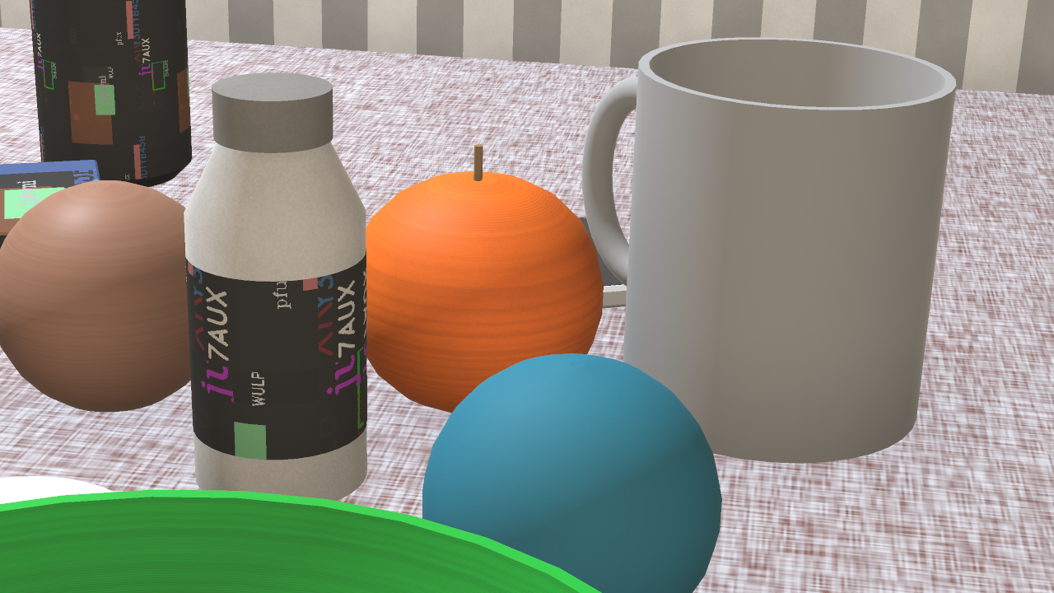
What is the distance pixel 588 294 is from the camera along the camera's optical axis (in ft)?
1.589

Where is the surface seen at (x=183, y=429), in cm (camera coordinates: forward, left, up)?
(49.0, 9.8, -3.8)

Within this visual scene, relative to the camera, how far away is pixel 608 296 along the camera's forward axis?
58.7 centimetres

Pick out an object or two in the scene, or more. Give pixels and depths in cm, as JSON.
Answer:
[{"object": "mug", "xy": [778, 236], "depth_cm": 45.7}]

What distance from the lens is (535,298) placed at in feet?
1.541

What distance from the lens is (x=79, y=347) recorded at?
46.4cm

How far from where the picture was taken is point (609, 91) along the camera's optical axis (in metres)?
0.537

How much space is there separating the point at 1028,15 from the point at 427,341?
535 millimetres

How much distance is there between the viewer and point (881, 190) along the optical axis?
457mm

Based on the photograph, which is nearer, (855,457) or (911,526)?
(911,526)

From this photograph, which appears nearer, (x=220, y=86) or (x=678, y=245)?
(x=220, y=86)

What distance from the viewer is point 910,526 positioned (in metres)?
0.447

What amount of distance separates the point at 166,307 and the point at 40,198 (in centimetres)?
15.3

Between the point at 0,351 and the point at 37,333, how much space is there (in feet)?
0.268

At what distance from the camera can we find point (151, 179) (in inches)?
27.59

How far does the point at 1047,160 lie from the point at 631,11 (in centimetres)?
24.7

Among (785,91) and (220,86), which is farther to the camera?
(785,91)

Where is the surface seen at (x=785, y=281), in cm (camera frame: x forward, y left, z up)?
(46.1, -7.0, 0.4)
